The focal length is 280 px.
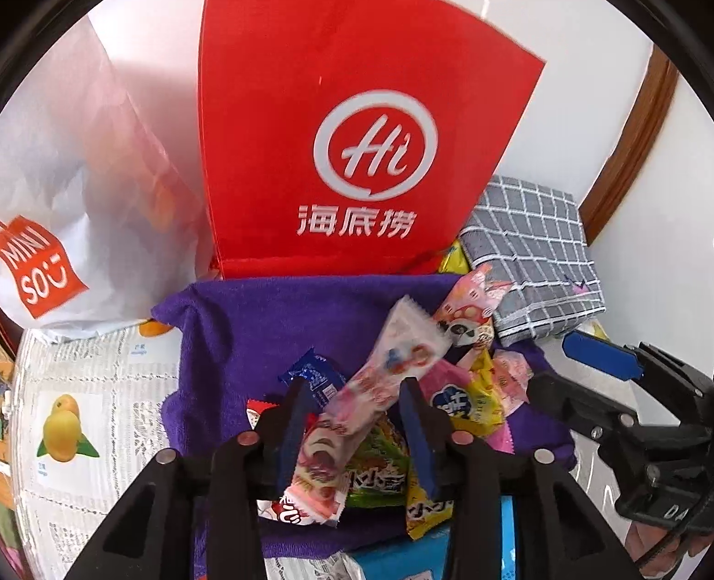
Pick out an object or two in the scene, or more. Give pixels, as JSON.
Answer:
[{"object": "long pink-and-white snack packet", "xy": [396, 356]}]

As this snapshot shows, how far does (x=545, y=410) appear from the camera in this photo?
0.09 metres

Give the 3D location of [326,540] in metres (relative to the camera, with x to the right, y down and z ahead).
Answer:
(-0.018, 0.150, 0.119)

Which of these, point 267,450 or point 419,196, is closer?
point 267,450

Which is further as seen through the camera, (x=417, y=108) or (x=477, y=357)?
(x=477, y=357)

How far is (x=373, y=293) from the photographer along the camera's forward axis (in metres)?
0.26

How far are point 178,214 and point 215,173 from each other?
66 millimetres

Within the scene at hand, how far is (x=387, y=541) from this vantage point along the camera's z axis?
123 mm

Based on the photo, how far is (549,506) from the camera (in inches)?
1.61

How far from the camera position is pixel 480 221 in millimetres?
311

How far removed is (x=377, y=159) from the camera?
0.578 ft

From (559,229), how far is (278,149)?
45.2 centimetres

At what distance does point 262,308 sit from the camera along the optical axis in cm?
23.4

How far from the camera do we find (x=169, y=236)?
0.18 metres

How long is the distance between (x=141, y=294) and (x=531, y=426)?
0.38m

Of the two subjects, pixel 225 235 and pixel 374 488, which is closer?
pixel 374 488

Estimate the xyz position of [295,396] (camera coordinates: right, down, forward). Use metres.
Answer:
(-0.024, 0.041, 0.101)

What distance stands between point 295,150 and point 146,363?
8.24 inches
